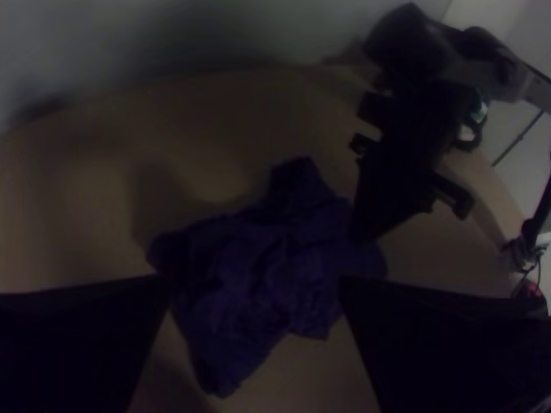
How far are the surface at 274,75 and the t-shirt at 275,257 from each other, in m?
0.476 m

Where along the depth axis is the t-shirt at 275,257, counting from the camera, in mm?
311 mm

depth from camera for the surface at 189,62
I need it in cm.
63.9 cm

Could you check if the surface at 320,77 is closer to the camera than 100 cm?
yes

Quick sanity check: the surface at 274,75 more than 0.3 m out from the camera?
yes

